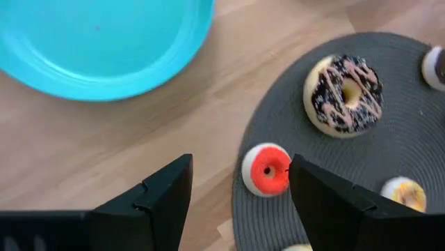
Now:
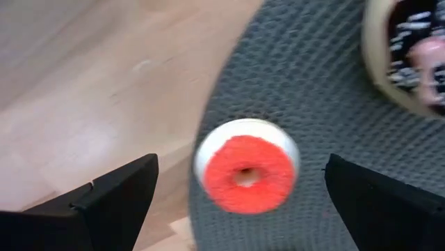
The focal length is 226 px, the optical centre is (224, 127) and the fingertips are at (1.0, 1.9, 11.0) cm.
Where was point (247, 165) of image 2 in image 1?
[269, 164]
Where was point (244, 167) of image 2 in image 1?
[269, 163]
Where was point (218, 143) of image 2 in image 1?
[256, 153]
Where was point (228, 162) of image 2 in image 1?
[261, 162]
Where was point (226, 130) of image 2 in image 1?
[256, 147]
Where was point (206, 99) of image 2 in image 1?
[241, 139]
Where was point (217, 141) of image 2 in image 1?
[255, 152]
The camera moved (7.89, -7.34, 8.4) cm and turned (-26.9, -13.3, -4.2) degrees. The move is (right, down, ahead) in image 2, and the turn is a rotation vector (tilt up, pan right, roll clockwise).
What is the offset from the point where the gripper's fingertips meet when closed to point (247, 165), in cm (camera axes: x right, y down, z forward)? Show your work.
Match in image 1: (269, 164)
Lens distortion: small
Corrected for the turn = (269, 164) rotated by (26.9, 13.3, 4.2) degrees = (332, 59)
Disparity in y = 59 - 165 = -106 px
Pixels from centre = 59 - 127 = -68 px
Depth = (focal length * move down - pixels from centre * move ahead) / disparity = (226 * (-7.34) - (-68) * 8.4) / (-106) = (-1658.84 - (-571.2)) / (-106) = -1087.64 / (-106) = 10.3 cm
Right of the camera = (x - centre x) * depth / focal length = (247 - 224) * 10.3 / 226 = 1.0 cm
Down from the camera = (y - centre y) * depth / focal length = (165 - 127) * 10.3 / 226 = 1.7 cm
Offset = (right, down, depth) - fingertips = (1.0, 1.7, 10.3) - (1.0, 1.9, 11.0) = (0.0, -0.2, -0.7) cm
Would closing now pinch that exact spot? yes
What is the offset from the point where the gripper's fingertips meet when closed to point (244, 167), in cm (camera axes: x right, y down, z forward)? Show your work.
Match in image 1: (269, 163)
Lens distortion: small
Corrected for the turn = (269, 163) rotated by (26.9, 13.3, 4.2) degrees = (332, 58)
Disparity in y = 58 - 167 = -109 px
Pixels from centre = 58 - 127 = -69 px
Depth = (focal length * move down - pixels from centre * move ahead) / disparity = (226 * (-7.34) - (-69) * 8.4) / (-109) = (-1658.84 - (-579.6)) / (-109) = -1079.24 / (-109) = 9.9 cm
Right of the camera = (x - centre x) * depth / focal length = (244 - 224) * 9.9 / 226 = 0.9 cm
Down from the camera = (y - centre y) * depth / focal length = (167 - 127) * 9.9 / 226 = 1.8 cm
Offset = (right, down, depth) - fingertips = (0.9, 1.8, 9.9) - (1.0, 1.9, 11.0) = (-0.1, -0.1, -1.1) cm
Would closing now pinch that exact spot? yes
